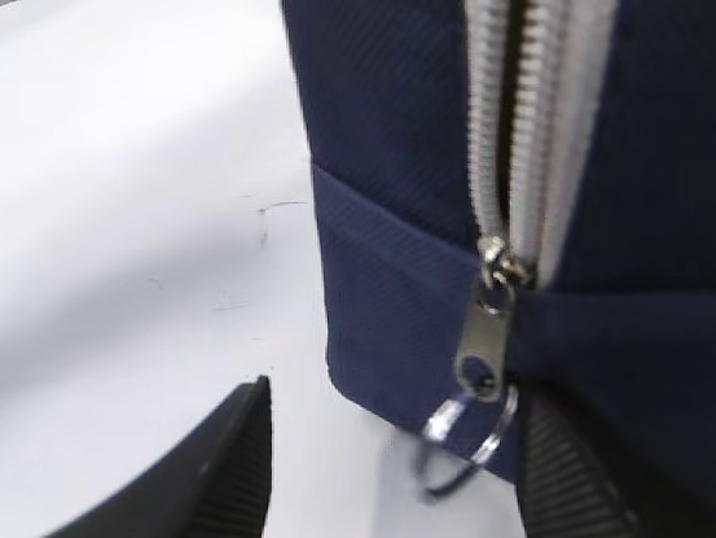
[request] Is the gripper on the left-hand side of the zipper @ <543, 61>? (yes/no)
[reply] yes
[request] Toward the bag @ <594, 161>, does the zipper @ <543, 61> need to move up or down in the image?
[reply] down
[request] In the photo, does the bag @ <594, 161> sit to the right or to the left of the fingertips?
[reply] right
